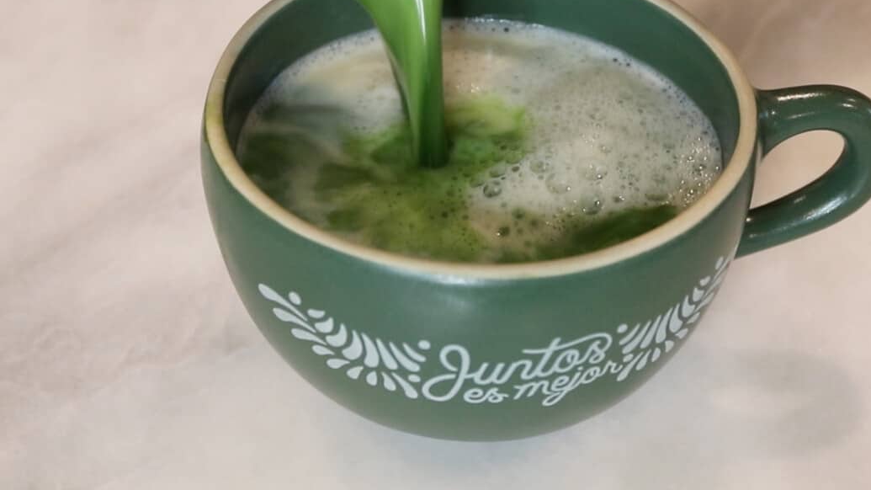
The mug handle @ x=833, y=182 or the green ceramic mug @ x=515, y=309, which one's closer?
green ceramic mug
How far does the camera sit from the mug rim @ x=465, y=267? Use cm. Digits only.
31.7
